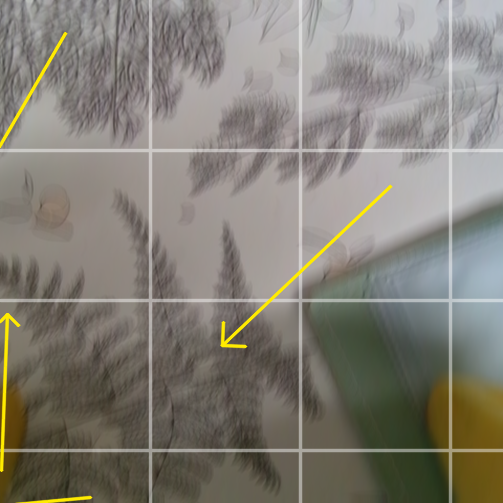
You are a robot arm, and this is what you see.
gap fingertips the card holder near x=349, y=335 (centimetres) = 3
